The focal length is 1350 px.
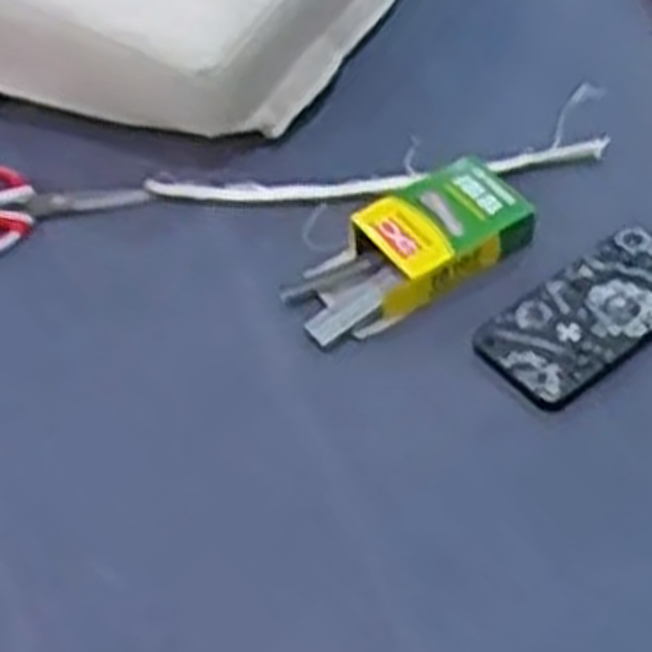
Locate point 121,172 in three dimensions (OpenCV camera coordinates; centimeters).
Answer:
(-15.9, -11.9, 105.0)

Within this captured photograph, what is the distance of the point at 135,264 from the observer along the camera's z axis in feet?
3.228

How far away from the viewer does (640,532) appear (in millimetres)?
823

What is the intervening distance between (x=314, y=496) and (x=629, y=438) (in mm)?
209

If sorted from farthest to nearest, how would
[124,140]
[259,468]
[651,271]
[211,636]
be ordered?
[124,140]
[651,271]
[259,468]
[211,636]

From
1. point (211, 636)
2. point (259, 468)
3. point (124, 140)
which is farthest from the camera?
point (124, 140)

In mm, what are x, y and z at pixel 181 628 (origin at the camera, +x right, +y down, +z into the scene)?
(-83, 174, 776)

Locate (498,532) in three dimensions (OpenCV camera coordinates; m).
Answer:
(0.105, 0.126, 0.823)

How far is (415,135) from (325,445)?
0.965 feet

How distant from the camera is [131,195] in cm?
102.1

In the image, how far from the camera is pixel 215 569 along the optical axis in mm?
797

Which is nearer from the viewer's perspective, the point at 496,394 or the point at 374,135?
the point at 496,394

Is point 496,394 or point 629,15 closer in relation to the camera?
point 496,394

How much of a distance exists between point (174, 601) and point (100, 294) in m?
0.271

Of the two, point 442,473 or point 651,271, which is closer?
point 442,473

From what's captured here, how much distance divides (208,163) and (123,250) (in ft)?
0.328

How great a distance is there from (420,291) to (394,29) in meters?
0.286

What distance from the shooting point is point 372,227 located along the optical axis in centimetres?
96.4

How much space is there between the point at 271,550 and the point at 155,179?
34.1 cm

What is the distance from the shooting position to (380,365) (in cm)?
93.2

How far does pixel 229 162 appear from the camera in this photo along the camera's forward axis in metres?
1.042

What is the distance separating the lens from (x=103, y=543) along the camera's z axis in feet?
2.673

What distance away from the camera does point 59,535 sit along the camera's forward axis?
0.818 m
